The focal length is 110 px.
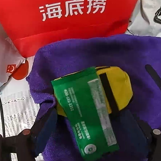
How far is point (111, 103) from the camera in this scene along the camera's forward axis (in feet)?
0.478

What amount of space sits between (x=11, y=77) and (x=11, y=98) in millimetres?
42

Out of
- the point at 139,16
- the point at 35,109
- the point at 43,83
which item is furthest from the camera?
the point at 139,16

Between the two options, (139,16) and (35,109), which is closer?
(35,109)

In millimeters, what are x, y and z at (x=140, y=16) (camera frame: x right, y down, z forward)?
(127, -141, 186)

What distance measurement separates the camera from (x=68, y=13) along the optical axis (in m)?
0.140

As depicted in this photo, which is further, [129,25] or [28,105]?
[129,25]

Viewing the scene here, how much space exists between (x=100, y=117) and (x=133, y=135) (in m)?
0.058

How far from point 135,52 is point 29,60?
21.7 cm

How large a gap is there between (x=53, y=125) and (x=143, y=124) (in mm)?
81

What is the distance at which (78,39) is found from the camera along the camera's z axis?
180 millimetres

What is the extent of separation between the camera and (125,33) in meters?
0.244

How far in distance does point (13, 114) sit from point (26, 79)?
0.222 ft

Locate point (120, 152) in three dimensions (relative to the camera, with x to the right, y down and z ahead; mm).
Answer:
(57, 107, 132)

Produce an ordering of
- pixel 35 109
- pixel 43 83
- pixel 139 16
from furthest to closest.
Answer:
pixel 139 16 → pixel 35 109 → pixel 43 83

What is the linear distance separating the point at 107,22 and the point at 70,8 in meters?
0.073

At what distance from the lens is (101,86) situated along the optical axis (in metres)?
0.134

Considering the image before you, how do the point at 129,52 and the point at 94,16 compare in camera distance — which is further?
the point at 129,52

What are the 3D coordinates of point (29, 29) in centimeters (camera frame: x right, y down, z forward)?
(-8.1, -7.8, 15.0)

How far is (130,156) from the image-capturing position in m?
0.119

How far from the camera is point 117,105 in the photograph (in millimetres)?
143

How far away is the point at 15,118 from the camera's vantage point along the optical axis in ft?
0.523

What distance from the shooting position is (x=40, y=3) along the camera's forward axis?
113 mm
